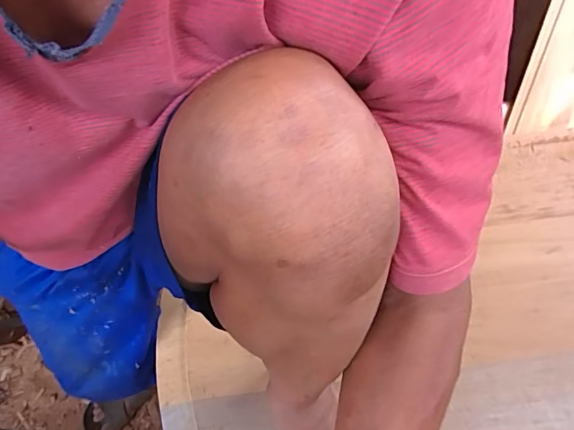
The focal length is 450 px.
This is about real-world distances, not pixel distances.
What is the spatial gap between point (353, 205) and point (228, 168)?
0.06 metres

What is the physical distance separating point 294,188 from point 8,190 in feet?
0.70

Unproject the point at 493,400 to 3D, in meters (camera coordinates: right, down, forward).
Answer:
(0.246, 0.226, 0.588)

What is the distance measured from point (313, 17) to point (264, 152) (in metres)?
0.06

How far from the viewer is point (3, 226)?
328 millimetres

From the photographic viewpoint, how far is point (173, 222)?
0.805 ft

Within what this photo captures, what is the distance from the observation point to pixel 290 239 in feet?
0.64

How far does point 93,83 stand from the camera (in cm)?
21.2

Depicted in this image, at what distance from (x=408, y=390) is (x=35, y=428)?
1116mm

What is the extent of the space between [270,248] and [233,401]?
42.8 cm

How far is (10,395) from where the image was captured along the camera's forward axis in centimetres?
111.8

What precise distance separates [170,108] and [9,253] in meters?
0.41

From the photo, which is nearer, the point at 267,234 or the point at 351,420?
the point at 267,234

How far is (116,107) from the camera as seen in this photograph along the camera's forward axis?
0.24m

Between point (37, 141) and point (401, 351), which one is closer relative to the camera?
point (37, 141)

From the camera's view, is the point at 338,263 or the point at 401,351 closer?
the point at 338,263

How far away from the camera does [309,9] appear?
195mm

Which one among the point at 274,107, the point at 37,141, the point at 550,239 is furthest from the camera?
the point at 550,239

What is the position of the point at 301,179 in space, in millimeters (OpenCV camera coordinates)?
(5, -15, 188)

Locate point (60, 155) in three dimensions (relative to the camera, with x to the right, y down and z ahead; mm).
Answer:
(-142, -37, 263)

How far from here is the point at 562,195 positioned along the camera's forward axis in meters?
0.81

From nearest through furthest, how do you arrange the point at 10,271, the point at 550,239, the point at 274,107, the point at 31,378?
the point at 274,107, the point at 10,271, the point at 550,239, the point at 31,378

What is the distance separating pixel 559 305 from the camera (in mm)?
677
